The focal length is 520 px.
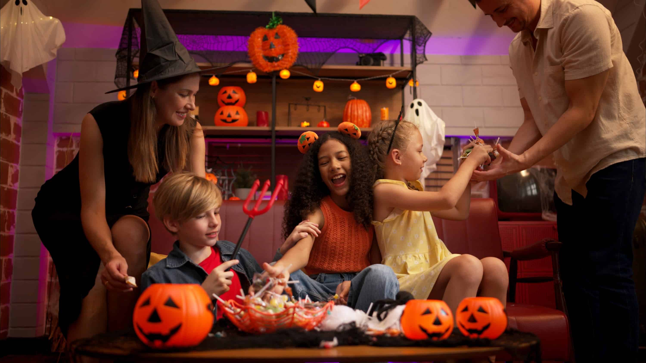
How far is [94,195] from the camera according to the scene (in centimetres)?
166

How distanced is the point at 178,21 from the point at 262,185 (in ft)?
5.03

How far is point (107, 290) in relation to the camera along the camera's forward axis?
167 cm

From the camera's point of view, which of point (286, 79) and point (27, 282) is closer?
point (27, 282)

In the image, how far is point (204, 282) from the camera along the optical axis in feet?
4.20

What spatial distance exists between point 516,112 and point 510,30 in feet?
2.48

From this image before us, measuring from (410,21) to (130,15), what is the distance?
223cm

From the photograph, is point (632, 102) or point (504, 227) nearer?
point (632, 102)

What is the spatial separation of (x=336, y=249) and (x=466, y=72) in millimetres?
3352

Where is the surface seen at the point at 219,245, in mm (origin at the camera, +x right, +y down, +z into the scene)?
(-356, 218, 1774)

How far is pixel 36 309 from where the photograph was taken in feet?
12.7

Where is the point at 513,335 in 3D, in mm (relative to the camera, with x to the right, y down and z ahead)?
(417, 337, 1134)

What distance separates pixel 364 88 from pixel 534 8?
2.82m

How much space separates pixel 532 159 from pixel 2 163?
3484mm

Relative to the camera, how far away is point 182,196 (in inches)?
62.6

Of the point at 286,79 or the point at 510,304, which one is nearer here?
the point at 510,304

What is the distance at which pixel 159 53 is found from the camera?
5.59 ft

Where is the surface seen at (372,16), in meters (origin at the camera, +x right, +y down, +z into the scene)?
(0.40, -1.34, 4.21)

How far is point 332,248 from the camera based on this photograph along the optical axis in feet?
6.34

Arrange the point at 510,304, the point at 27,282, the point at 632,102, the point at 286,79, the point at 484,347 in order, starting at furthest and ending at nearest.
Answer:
the point at 286,79 > the point at 27,282 > the point at 510,304 > the point at 632,102 > the point at 484,347

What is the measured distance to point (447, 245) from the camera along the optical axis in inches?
105

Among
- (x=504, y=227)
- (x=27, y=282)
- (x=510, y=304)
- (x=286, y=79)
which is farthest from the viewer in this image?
(x=286, y=79)

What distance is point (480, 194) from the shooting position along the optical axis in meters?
4.31
